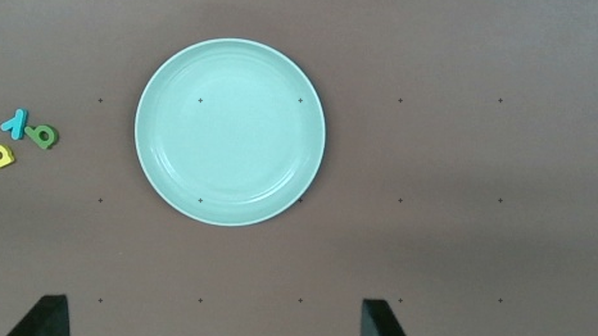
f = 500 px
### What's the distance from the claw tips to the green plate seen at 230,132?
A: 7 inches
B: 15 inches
B

